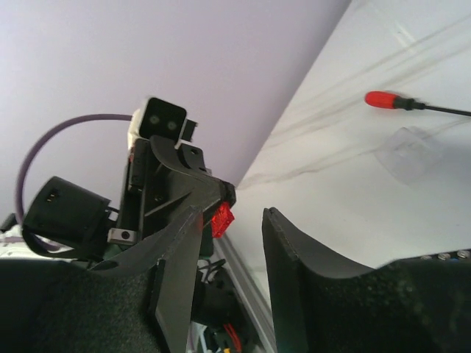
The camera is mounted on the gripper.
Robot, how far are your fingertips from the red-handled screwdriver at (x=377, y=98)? 365 millimeters
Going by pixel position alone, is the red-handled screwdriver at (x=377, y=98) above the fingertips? yes
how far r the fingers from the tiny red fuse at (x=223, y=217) 7 millimeters
